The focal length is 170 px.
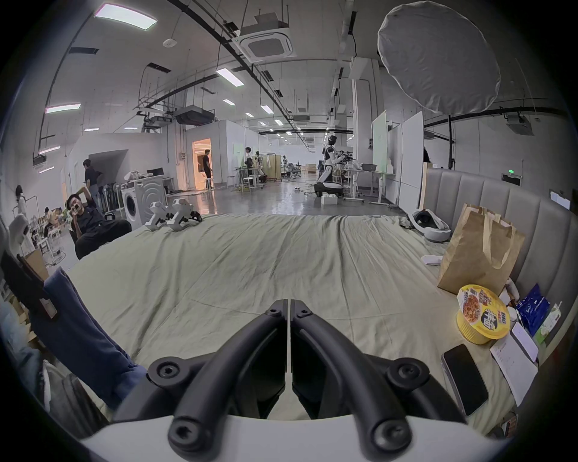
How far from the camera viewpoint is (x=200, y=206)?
12.583 feet

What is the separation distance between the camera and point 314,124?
644.4 cm

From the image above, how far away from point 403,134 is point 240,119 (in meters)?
6.768

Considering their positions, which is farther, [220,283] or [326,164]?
[326,164]

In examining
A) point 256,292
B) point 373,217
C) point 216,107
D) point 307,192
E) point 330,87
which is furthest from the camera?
point 216,107

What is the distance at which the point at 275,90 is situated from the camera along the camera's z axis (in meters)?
5.606

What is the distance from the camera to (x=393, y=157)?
10.413 feet

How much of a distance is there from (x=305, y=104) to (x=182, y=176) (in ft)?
20.540

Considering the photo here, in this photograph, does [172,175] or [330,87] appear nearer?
[330,87]

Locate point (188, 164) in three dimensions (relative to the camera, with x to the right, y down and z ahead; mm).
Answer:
(-4557, -3010, 6527)

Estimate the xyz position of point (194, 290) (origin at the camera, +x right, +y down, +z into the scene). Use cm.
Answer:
(-25.9, 16.0, 40.5)

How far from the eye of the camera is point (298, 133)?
20.738ft

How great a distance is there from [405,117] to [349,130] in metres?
2.431

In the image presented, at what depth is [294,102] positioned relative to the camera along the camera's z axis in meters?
6.133

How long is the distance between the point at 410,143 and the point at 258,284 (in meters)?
3.283

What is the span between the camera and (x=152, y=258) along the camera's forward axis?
21.52 inches

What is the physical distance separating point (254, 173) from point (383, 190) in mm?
4317

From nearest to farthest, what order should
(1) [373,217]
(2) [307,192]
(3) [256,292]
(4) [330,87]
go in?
(3) [256,292]
(1) [373,217]
(2) [307,192]
(4) [330,87]

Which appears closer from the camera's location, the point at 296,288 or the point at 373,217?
the point at 296,288

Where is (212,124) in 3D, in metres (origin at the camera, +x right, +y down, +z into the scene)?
(-3.322, -4.638, 5.982)

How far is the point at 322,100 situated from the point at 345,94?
114.4cm

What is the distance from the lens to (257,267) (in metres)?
0.515

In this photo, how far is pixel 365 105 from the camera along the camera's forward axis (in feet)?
14.567
